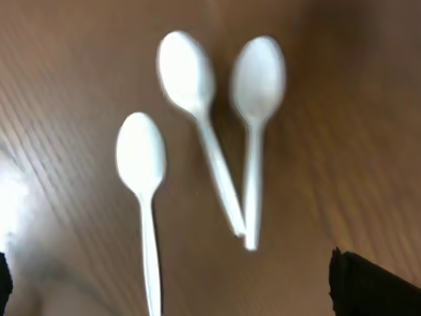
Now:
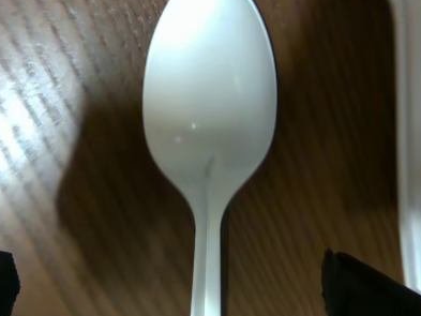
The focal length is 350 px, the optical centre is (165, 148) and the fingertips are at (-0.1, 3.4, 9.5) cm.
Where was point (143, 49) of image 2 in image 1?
[116, 141]
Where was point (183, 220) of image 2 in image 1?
[134, 203]
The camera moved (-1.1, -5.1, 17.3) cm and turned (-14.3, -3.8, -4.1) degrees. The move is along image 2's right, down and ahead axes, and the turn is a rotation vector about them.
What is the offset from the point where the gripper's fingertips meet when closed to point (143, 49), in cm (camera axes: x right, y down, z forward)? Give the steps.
Same point in image 1: (116, 141)
Lens distortion: small
With the camera's turn undone = (116, 141) rotated by (14.3, 3.8, 4.1) degrees = (142, 49)
Disparity in x = 142 - 143 = -1 px, too small to triangulate
Depth ≈ 9.5 cm
Right of the camera = (x - centre x) * depth / focal length = (143 - 165) * 9.5 / 350 = -0.6 cm
Down from the camera = (y - centre y) * depth / focal length = (49 - 148) * 9.5 / 350 = -2.7 cm
From the fingertips = (right, down, depth) - fingertips = (-0.6, -2.7, 9.5) - (-0.1, 3.4, 9.5) = (-0.5, -6.1, 0.0) cm
Between the fingers? no
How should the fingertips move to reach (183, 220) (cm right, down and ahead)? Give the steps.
Same point in image 1: (134, 203)
Lens distortion: small
With the camera's turn undone = (134, 203) rotated by (14.3, 3.8, 4.1) degrees = (157, 114)
Disparity in y = 114 - 220 = -106 px
Pixels from centre = 114 - 148 = -34 px
Depth = (focal length * move down - pixels from centre * move ahead) / disparity = (350 * (-5.1) - (-34) * 17.3) / (-106) = (-1785 - (-588.2)) / (-106) = -1196.8 / (-106) = 11.3 cm
Right of the camera = (x - centre x) * depth / focal length = (183 - 165) * 11.3 / 350 = 0.6 cm
Down from the camera = (y - centre y) * depth / focal length = (220 - 148) * 11.3 / 350 = 2.3 cm
From the fingertips = (right, down, depth) - fingertips = (0.6, 2.3, 11.3) - (-0.1, 3.4, 9.5) = (0.7, -1.1, 1.8) cm
Between the fingers? no
